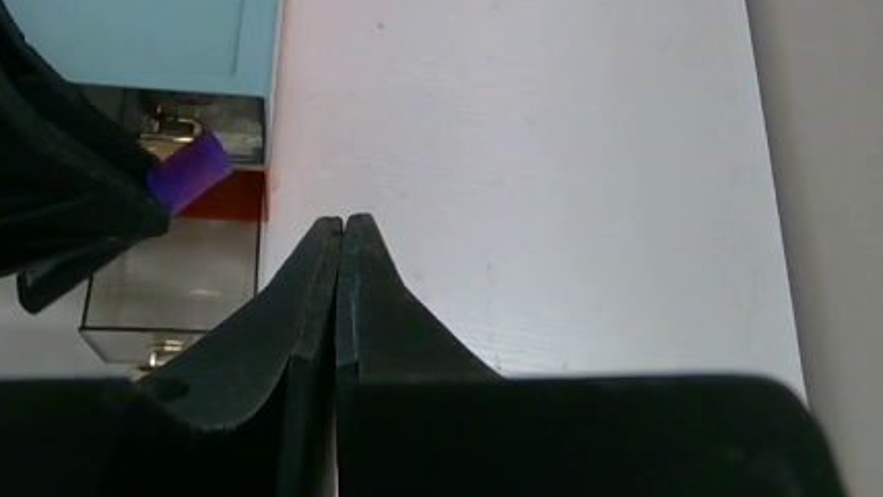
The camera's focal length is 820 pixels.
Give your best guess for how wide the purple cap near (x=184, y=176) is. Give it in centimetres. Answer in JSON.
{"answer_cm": 2}
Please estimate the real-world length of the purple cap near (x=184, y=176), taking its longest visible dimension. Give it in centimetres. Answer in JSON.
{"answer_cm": 3}
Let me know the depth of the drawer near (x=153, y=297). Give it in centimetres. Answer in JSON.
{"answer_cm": 44}
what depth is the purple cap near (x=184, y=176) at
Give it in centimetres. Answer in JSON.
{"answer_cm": 33}
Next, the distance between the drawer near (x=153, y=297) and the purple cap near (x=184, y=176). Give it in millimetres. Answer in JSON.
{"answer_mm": 138}
